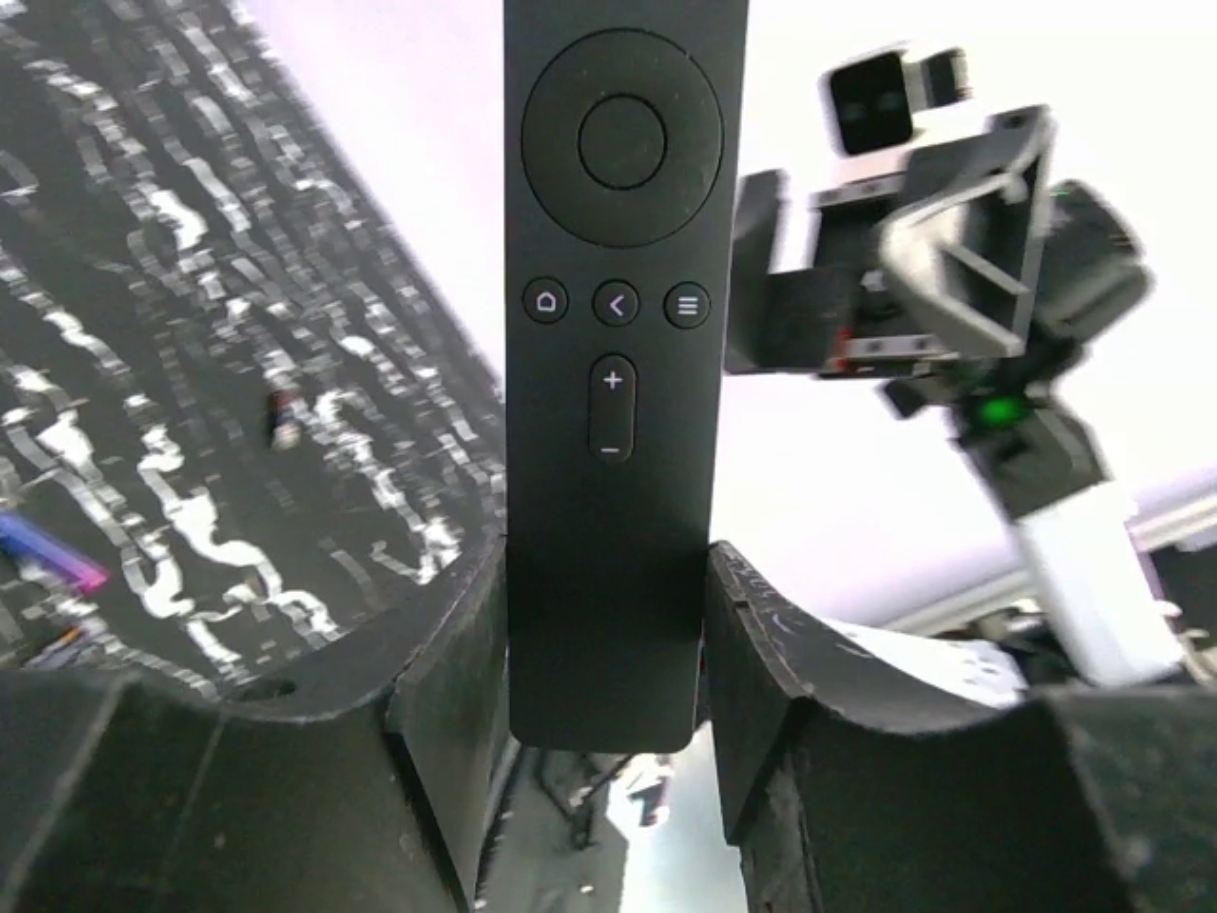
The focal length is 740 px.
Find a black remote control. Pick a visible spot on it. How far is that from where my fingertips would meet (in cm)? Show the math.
Where the fingertips would meet: pixel (601, 559), depth ≈ 14.9 cm
Black remote control: pixel (622, 86), depth ≈ 11.6 cm
Ahead = object depth − fingertip depth = 11.6 − 14.9 = -3.3 cm
Right of the fingertips ≈ 0.4 cm
Down from the fingertips ≈ -7.9 cm
Straight-line distance = √(ahead² + right² + down²) = √((-3.3)² + 0.4² + (-7.9)²) = 8.6 cm
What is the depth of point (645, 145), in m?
0.12
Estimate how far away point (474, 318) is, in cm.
73.0
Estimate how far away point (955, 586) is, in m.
0.84
